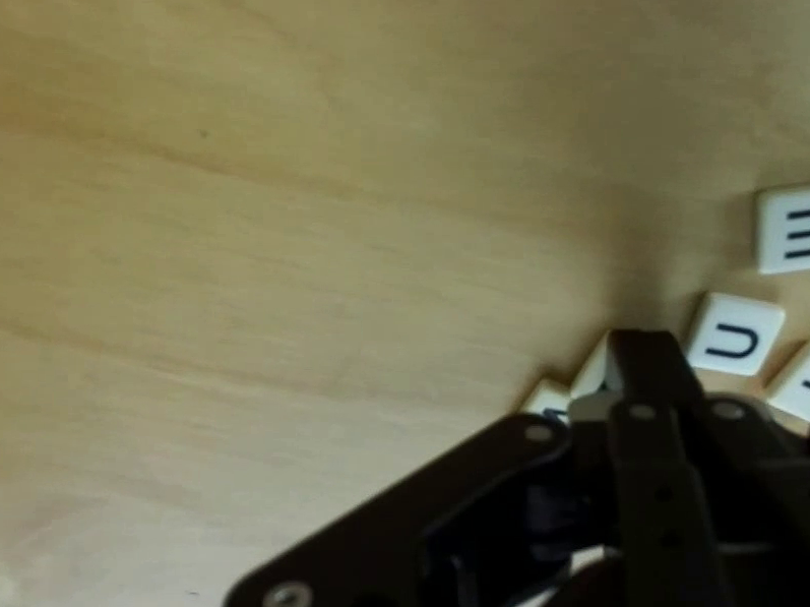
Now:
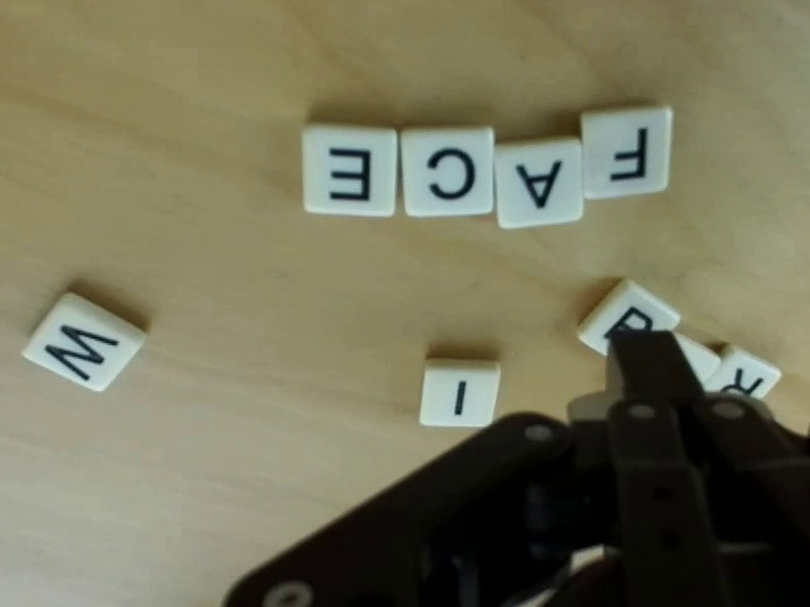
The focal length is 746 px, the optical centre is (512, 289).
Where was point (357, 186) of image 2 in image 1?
out of view
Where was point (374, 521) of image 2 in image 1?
on the gripper
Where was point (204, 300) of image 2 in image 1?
hidden
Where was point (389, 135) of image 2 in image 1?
out of view
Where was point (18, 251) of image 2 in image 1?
[508, 350]
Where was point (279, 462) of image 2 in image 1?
hidden
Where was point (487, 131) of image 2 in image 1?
out of view
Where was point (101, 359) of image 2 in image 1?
hidden
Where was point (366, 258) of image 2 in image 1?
[809, 307]
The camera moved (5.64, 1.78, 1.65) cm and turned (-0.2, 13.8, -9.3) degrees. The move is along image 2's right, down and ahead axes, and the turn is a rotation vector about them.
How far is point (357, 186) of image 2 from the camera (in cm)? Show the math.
Match in image 1: out of view, so can't triangulate
Depth by eye ≈ 15.3 cm
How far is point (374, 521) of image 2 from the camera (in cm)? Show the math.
Match in image 1: it moves with the camera, so can't triangulate
Depth by eye ≈ 9.9 cm
